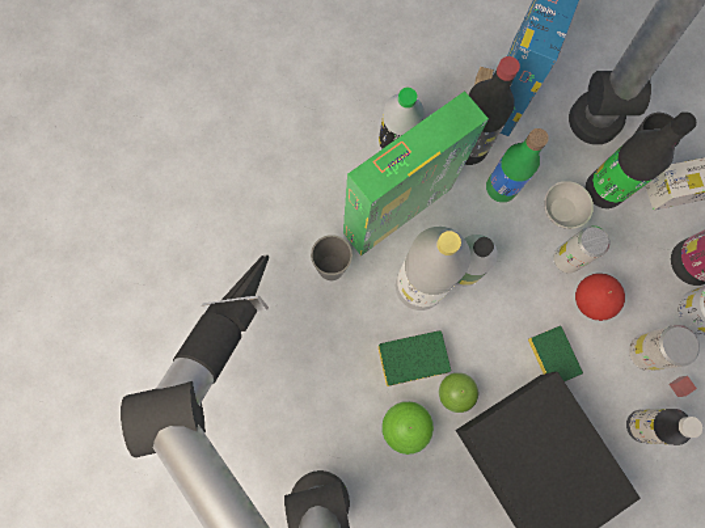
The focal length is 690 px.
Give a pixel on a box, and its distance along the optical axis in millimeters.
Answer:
(548, 467), 1066 millimeters

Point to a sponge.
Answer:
(414, 358)

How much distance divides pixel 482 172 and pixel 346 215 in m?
0.310

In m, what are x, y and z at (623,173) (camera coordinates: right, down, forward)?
(0.446, -0.149, 1.121)

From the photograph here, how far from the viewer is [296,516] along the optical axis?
92.7 centimetres

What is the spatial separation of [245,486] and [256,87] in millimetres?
713

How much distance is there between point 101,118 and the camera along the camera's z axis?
1.267 metres

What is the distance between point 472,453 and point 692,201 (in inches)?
24.41

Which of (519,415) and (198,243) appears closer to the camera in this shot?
(519,415)

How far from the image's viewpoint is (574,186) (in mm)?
1240

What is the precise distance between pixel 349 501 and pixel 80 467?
1.441ft

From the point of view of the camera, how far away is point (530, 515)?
3.444 feet

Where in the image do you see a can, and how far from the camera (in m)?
(665, 349), 1.083 m

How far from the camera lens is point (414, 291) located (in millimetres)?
1076

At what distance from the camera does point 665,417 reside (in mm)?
1055

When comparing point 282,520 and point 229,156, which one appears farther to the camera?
point 229,156

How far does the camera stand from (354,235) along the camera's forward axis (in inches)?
45.58

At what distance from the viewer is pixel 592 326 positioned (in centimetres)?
121.1

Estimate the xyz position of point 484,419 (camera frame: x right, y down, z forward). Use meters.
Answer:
(0.207, 0.244, 1.079)
